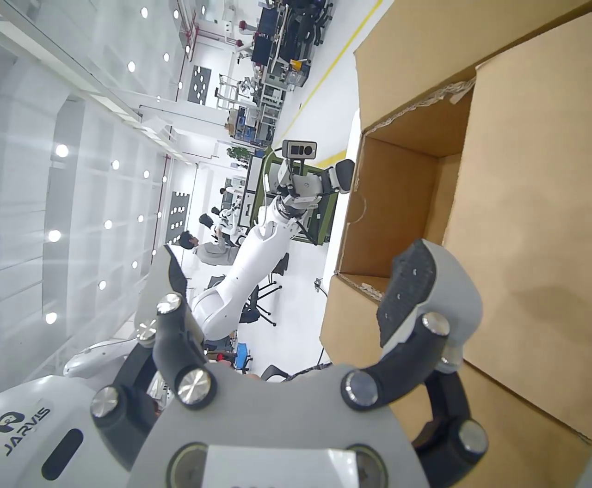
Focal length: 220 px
(1) How far from the point at 300,32 is the point at 332,294 (m)? Number only.
Solution: 4.82
(2) What's the distance from my viewpoint to the point at 188,168 (m)? Number only.
Solution: 6.26
(3) Distance of the point at 306,267 from the lens (m)? Number only.
Solution: 2.67
